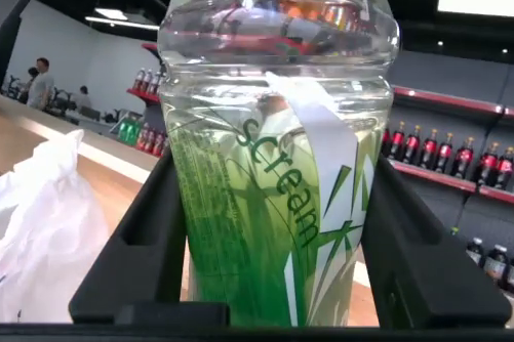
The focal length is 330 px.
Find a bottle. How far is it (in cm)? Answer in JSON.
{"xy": [465, 153], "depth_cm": 161.2}
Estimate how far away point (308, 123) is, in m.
0.077
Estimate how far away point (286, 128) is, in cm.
7.6
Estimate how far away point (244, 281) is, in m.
0.087
